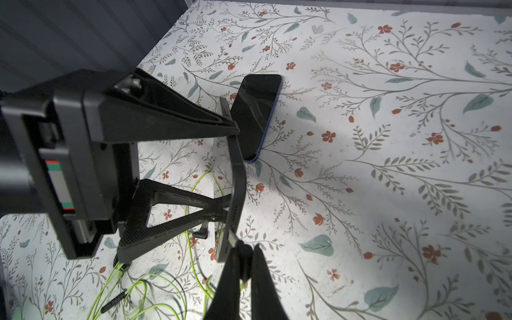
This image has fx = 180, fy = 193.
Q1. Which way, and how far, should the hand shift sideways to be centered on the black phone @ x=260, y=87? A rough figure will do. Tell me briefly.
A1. About 2 cm to the right, I think.

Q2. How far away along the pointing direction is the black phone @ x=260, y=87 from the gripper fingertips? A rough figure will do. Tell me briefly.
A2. Roughly 25 cm.

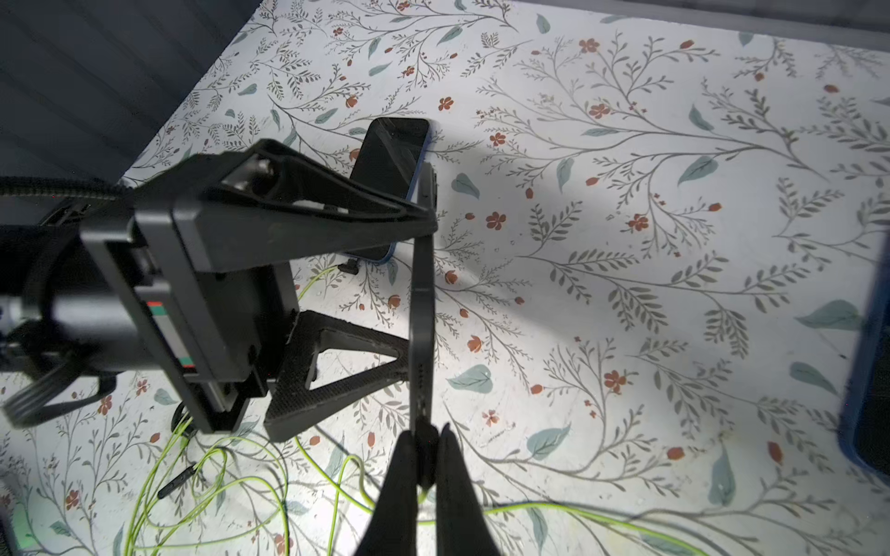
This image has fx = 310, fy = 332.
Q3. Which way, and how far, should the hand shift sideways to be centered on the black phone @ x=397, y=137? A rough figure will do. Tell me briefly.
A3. About 4 cm to the left, I think.

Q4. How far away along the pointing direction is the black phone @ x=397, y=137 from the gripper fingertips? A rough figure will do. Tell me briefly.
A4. Roughly 27 cm.

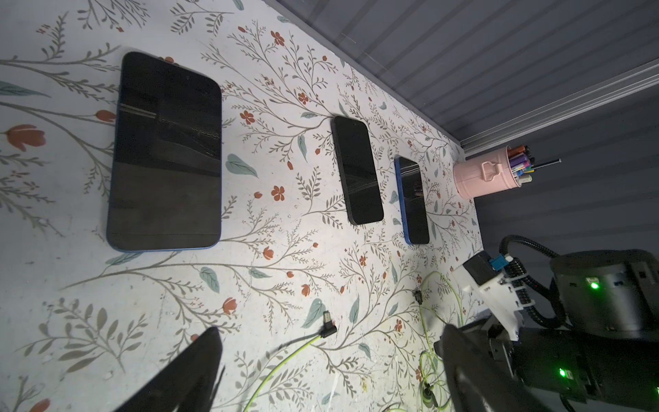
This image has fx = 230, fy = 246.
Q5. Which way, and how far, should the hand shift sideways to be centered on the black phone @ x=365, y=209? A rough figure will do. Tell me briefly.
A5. About 5 cm to the right, I think.

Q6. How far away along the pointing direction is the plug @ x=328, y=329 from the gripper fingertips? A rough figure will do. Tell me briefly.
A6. Roughly 10 cm.

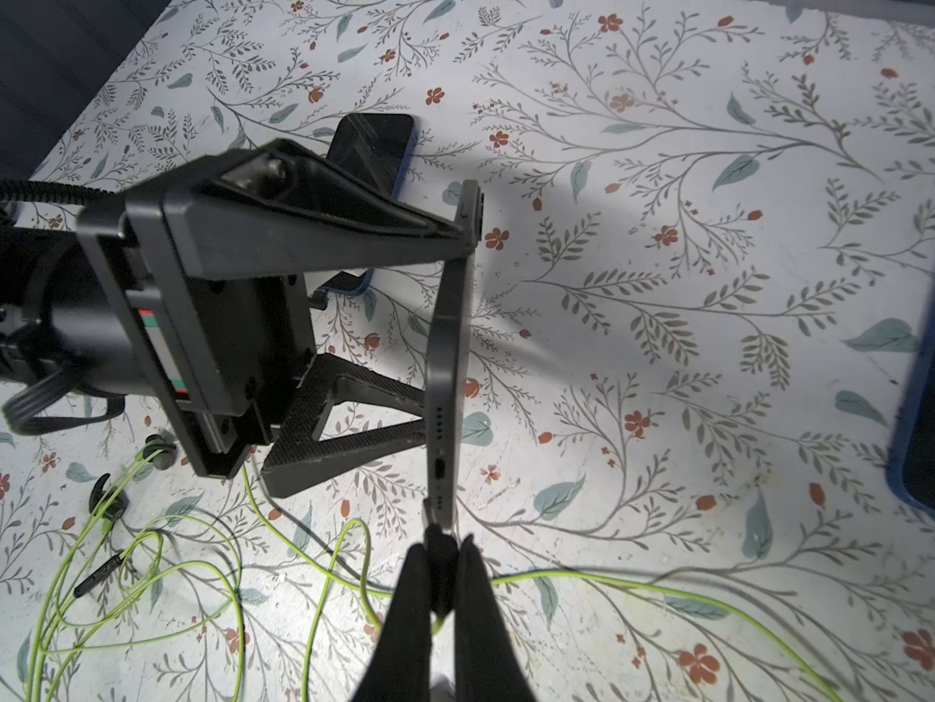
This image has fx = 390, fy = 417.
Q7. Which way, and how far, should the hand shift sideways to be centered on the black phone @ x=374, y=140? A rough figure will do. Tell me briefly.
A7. About 6 cm to the left, I think.

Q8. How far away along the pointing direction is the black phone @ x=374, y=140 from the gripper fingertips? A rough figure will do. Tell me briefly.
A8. Roughly 28 cm.

